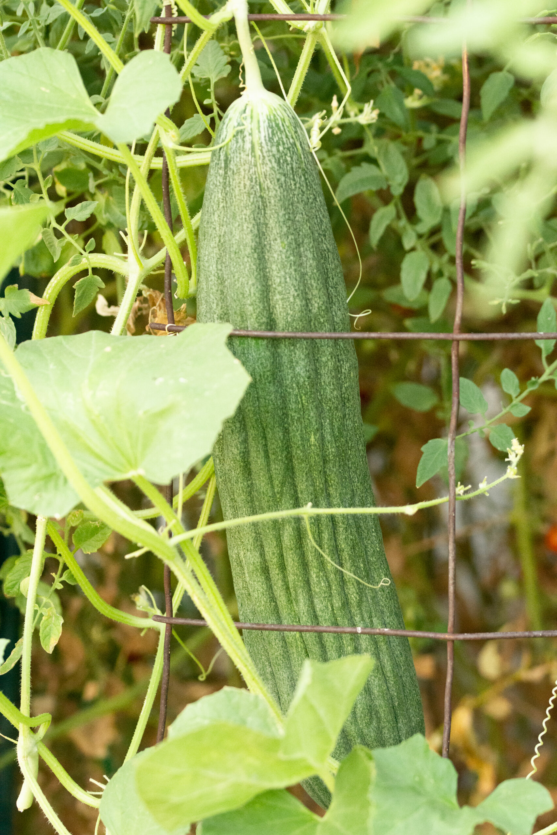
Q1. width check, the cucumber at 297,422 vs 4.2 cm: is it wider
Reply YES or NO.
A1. YES

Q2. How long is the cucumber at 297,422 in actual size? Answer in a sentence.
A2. I'd guess 36.4 cm.

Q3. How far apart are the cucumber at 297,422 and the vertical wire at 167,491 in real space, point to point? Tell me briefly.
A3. Estimated: 7.7 cm.

